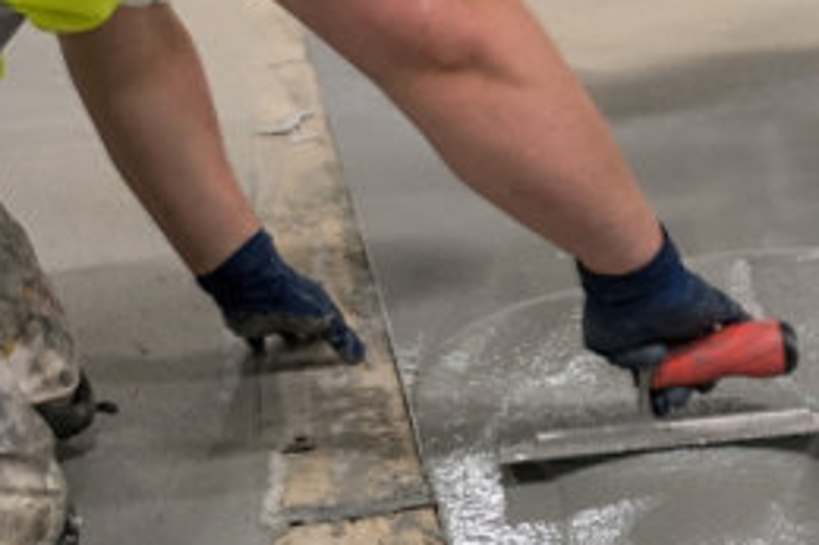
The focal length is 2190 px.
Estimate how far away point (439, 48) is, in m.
1.64
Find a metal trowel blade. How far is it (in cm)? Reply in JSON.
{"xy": [672, 439], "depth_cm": 190.5}
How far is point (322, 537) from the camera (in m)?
1.87
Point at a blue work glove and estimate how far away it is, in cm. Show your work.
Position in the image: (275, 300)
Opposite edges: (212, 269), (360, 351)
Size in pixels = √((360 - 212)² + (351 - 269)²) = 169 px
True size ≈ 17.2 cm
Depth = focal length × true size / size in pixels = 2190 × 17.2 / 169 = 222.9 cm
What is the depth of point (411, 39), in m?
1.63
